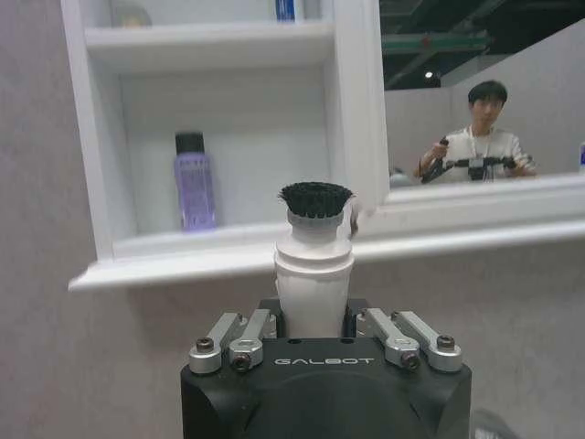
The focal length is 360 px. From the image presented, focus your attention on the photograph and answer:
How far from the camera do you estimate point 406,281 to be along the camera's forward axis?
1.675 ft

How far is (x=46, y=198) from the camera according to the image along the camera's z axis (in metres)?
0.441

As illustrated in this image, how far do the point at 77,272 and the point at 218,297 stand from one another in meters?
0.179

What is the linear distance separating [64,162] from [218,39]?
24.2cm

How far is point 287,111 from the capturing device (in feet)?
1.582

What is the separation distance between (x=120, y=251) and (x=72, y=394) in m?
0.225

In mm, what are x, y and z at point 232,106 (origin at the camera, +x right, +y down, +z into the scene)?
(-81, -154, 472)

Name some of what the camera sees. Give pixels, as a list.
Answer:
- white bottle [313, 278]
- purple bottle [196, 181]

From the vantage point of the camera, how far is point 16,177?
0.434 metres

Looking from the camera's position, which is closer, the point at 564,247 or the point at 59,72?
the point at 59,72

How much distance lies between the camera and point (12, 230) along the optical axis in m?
0.437

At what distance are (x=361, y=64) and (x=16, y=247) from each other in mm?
464

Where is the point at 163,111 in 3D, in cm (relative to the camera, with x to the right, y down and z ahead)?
(-16.9, -14.5, 46.2)

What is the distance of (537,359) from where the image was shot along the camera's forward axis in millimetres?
561

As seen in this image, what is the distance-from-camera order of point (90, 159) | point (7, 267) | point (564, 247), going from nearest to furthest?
point (90, 159), point (7, 267), point (564, 247)

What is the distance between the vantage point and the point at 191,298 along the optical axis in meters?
0.465

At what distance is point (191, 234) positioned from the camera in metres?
0.449

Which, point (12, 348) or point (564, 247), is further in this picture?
point (564, 247)
